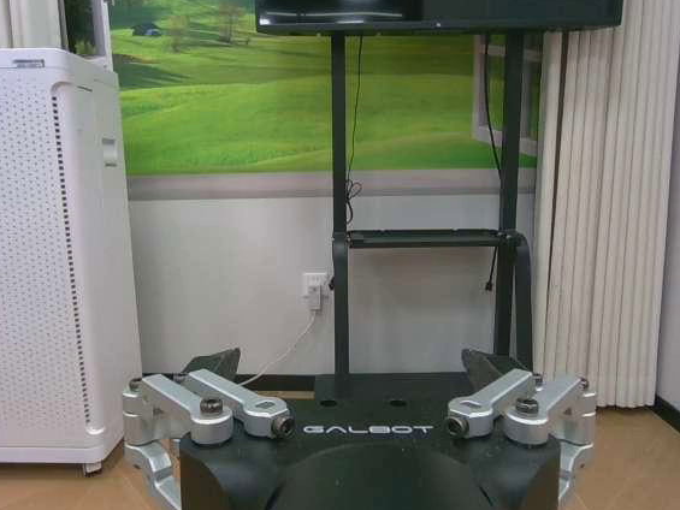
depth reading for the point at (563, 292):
4.8 ft
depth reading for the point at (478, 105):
4.9 ft
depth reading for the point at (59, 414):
3.8 ft
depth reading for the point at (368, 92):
4.9 ft
